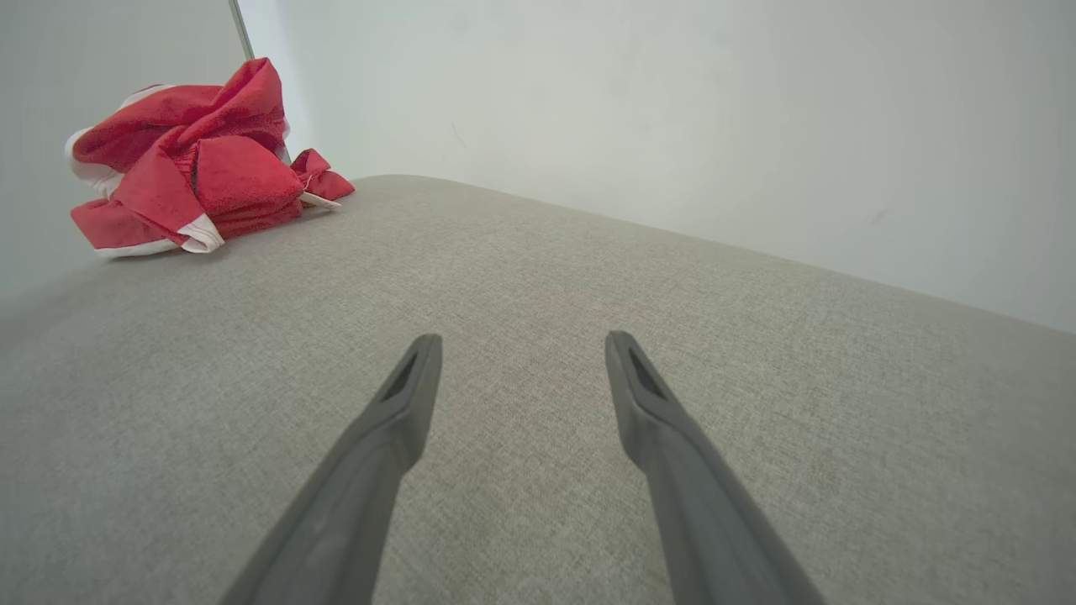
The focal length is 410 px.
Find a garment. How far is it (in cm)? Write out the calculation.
Location: (188, 175)
Edges: (166, 86), (226, 238)
Apparent size = sqrt((226 - 166)^2 + (238 - 86)^2) = 163 px
Physical size: about 13.3 cm
Depth = focal length * physical size / apparent size = 410 * 13.3 / 163 = 33.5 cm
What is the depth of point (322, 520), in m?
0.06
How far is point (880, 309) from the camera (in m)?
0.23
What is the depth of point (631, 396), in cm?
8.9
